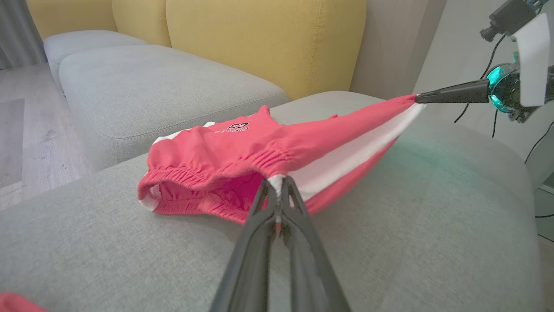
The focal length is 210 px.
The camera depth at the spot at 287,72 is 74.0 cm.
The range from the camera to the spot at 357,217 is 22.5 cm.
Going straight from the spot at 287,72 to the spot at 68,174 covers 93.7 cm.
